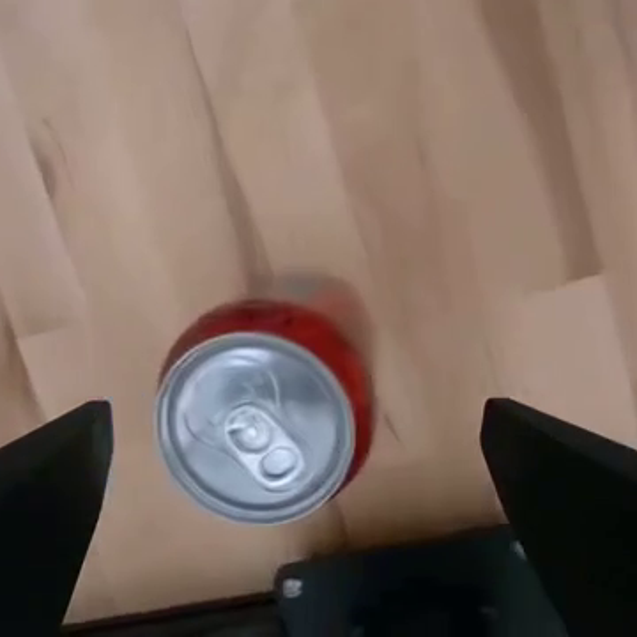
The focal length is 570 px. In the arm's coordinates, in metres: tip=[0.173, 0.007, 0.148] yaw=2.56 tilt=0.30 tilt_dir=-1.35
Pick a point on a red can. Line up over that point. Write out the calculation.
Red can: at (259, 425)
Going straight down, the gripper lands at: (324, 370)
Offset right in the picture ~ -0.018 m
Offset up in the picture ~ -0.015 m
Picture right, in the arm's axes = (cos(yaw), sin(yaw)) = (cos(2.56), sin(2.56)) = (-0.836, 0.549)
Picture up, in the arm's axes = (-sin(yaw), cos(yaw)) = (-0.549, -0.836)
Move = offset right * picture right + offset up * picture up = -0.018 * (-0.836, 0.549) + (-0.015) * (-0.549, -0.836) = (0.023, 0.003) m
Goal = tip + move = (0.173, 0.007) + (0.023, 0.003) = (0.196, 0.010) m
Distance to move = sqrt(0.023**2 + 0.003**2) = 0.023 m
Lined up to begin with (within 0.02 m)? 0.023 >= 0.02, so no
